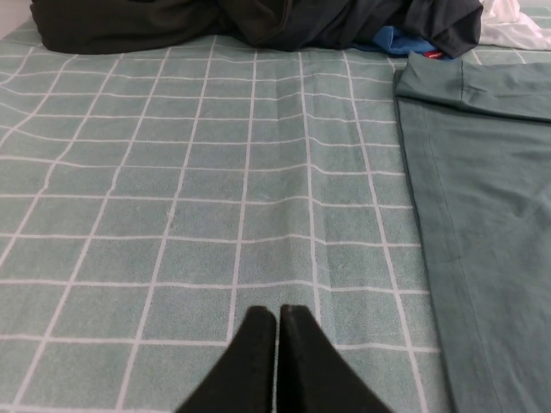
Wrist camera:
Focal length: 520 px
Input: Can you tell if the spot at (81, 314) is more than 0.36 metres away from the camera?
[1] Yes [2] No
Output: 2
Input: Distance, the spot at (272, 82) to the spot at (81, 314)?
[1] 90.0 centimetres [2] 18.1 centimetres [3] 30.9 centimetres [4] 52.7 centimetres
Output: 3
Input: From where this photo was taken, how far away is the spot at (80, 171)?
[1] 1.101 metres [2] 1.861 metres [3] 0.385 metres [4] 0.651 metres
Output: 3
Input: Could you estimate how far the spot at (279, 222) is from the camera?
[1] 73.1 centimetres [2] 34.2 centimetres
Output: 2
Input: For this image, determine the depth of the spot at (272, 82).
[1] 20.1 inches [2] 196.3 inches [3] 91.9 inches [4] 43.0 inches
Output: 1
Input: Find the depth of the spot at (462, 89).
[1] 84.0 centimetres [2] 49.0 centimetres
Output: 2
